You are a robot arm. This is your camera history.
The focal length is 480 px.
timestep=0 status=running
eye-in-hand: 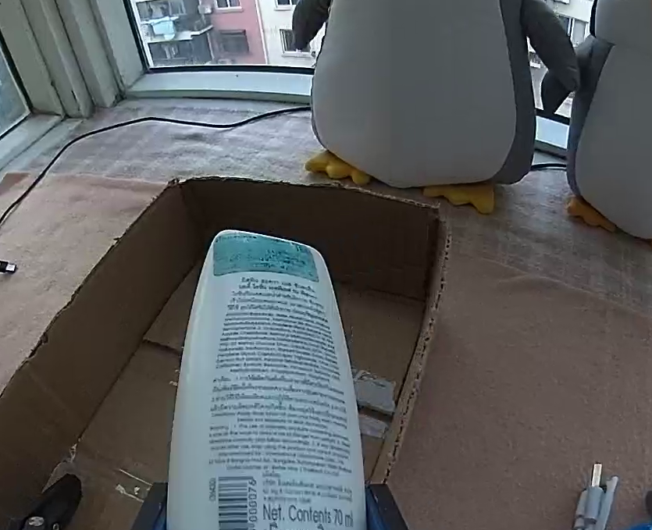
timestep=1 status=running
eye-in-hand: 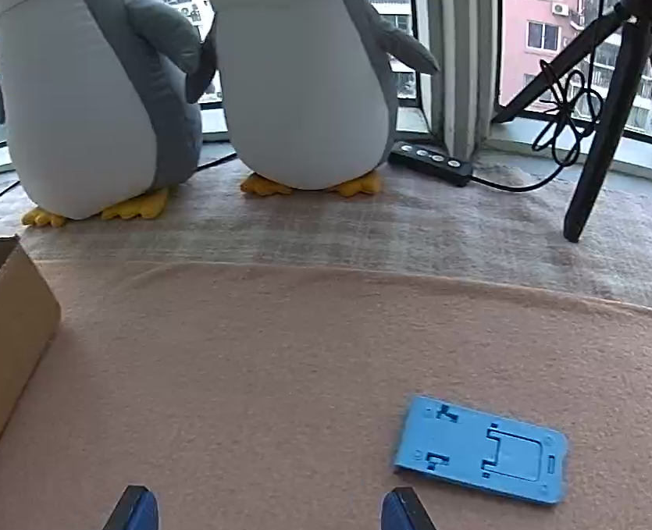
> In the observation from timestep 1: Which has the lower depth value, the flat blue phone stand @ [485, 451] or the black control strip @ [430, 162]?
the flat blue phone stand
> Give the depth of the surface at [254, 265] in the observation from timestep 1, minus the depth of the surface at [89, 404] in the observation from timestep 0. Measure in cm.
6.7 cm
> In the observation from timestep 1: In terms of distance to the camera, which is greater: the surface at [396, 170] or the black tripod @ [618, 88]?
the surface at [396, 170]
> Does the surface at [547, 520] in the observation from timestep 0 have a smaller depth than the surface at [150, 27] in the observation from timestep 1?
yes
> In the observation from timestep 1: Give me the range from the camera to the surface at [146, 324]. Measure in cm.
approx. 27.2 cm
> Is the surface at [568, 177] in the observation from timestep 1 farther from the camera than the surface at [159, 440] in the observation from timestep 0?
yes
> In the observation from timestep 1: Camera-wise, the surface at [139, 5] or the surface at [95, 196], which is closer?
the surface at [139, 5]
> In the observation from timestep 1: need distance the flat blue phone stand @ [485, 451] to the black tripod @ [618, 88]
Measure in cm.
approx. 24.7 cm
